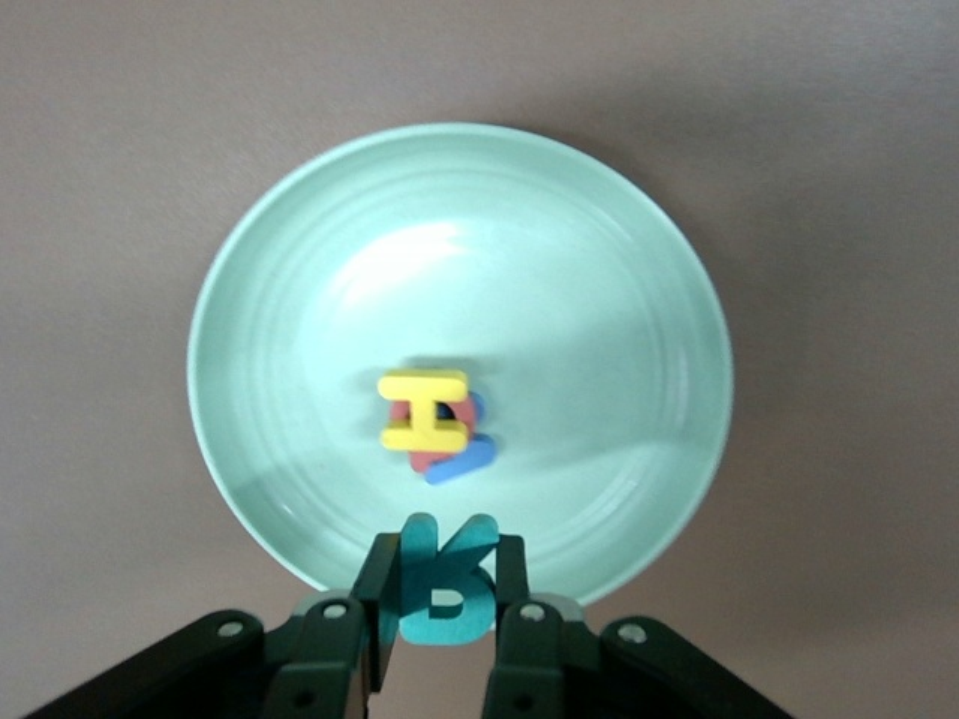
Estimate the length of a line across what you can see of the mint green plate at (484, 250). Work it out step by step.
Real span ≈ 19.4 cm
Edges: (189, 345), (730, 373)
Span in the image = √((730 − 189)² + (373 − 345)²) = 542 px
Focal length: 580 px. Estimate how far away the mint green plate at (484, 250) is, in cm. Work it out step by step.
Depth = focal length × real span / span in the image = 580 × 19.4 / 542 = 20.8 cm
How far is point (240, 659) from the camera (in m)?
0.105
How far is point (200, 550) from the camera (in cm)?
26.8
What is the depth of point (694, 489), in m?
0.222
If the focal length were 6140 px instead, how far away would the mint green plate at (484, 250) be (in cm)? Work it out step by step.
Depth = focal length × real span / span in the image = 6140 × 19.4 / 542 = 219.8 cm
